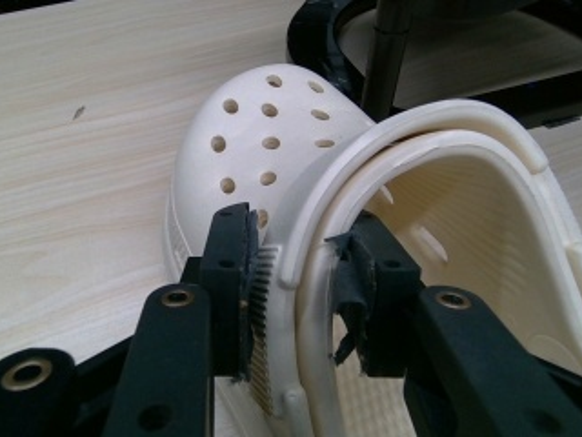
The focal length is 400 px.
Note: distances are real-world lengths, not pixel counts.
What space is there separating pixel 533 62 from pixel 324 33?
0.518 ft

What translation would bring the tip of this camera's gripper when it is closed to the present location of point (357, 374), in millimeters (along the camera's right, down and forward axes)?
(26, 55, 46)

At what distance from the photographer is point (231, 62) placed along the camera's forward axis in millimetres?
315

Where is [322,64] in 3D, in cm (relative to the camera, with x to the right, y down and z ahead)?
(2.2, -11.0, 28.6)

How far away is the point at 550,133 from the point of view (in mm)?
257

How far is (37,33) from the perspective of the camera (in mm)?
356

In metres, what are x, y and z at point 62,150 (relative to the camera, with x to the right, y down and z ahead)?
(-0.151, -0.045, 0.249)

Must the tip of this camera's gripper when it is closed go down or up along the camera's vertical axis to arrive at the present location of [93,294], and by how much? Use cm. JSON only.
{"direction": "down", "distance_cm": 2.9}

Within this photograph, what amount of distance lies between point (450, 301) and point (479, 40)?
328mm

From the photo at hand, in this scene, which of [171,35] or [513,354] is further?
[171,35]

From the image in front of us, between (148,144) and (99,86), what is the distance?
0.299 ft

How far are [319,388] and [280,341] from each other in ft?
0.047

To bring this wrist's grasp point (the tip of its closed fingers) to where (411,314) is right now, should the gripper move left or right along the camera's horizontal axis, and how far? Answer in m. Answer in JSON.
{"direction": "right", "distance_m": 0.021}

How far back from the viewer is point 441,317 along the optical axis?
0.066 meters

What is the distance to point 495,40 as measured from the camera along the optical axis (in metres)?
0.330

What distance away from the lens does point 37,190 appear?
22.6 cm

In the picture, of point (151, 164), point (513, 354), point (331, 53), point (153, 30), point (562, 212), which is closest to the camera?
point (513, 354)

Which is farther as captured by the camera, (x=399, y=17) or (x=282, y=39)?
(x=282, y=39)

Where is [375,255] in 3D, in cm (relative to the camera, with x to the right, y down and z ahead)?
(1.6, 0.7, 7.7)

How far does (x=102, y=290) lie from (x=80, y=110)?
160 mm

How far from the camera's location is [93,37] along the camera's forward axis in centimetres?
35.0

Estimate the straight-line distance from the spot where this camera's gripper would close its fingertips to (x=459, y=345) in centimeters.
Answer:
6.0

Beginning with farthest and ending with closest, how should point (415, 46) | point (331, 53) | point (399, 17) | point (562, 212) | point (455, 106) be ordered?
point (415, 46) > point (331, 53) > point (399, 17) > point (562, 212) > point (455, 106)

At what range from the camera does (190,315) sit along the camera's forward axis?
0.215 ft

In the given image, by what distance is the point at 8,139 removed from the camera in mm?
256

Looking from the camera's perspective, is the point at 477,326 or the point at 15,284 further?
the point at 15,284

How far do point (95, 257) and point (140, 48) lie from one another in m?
0.220
